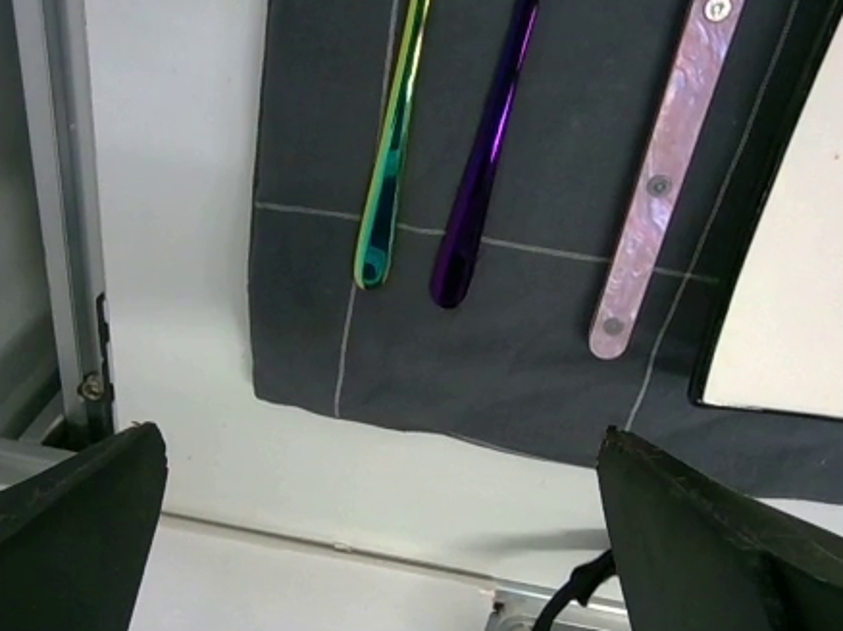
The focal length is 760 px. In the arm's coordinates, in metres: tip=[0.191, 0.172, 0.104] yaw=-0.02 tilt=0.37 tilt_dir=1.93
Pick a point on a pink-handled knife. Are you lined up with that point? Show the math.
Pink-handled knife: at (664, 168)
Where the gripper would land: (435, 254)
Offset right in the image ~ 0.063 m
Offset up in the image ~ 0.030 m
Image right, in the arm's axes = (cos(yaw), sin(yaw)) = (cos(-0.02), sin(-0.02)) = (1.000, -0.020)
Image up, in the arm's axes = (-sin(yaw), cos(yaw)) = (0.020, 1.000)
Move = offset right * image right + offset up * image up = 0.063 * (1.000, -0.020) + 0.030 * (0.020, 1.000) = (0.064, 0.029) m
Goal = tip + move = (0.191, 0.172) + (0.064, 0.029) = (0.255, 0.201) m
Length of the move = sqrt(0.064**2 + 0.029**2) = 0.070 m
Lined up (within 0.02 m)? 0.070 >= 0.02, so no
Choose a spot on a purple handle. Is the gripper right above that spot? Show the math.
Purple handle: at (459, 245)
Where the gripper would land: (435, 254)
Offset right in the image ~ 0.008 m
Offset up in the image ~ 0.003 m
Image right, in the arm's axes = (cos(yaw), sin(yaw)) = (cos(-0.02), sin(-0.02)) = (1.000, -0.020)
Image up, in the arm's axes = (-sin(yaw), cos(yaw)) = (0.020, 1.000)
Move = offset right * image right + offset up * image up = 0.008 * (1.000, -0.020) + 0.003 * (0.020, 1.000) = (0.008, 0.003) m
Goal = tip + move = (0.191, 0.172) + (0.008, 0.003) = (0.199, 0.175) m
Length of the move = sqrt(0.008**2 + 0.003**2) = 0.009 m
Lined up (within 0.02 m)? 0.009 < 0.02, so yes
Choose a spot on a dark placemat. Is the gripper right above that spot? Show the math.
Dark placemat: at (497, 372)
Where the gripper would land: (435, 254)
Offset right in the image ~ 0.021 m
Offset up in the image ~ -0.042 m
Image right, in the arm's axes = (cos(yaw), sin(yaw)) = (cos(-0.02), sin(-0.02)) = (1.000, -0.020)
Image up, in the arm's axes = (-sin(yaw), cos(yaw)) = (0.020, 1.000)
Move = offset right * image right + offset up * image up = 0.021 * (1.000, -0.020) + (-0.042) * (0.020, 1.000) = (0.020, -0.042) m
Goal = tip + move = (0.191, 0.172) + (0.020, -0.042) = (0.211, 0.130) m
Length of the move = sqrt(0.020**2 + (-0.042)**2) = 0.047 m
Lined up (within 0.02 m)? 0.047 >= 0.02, so no
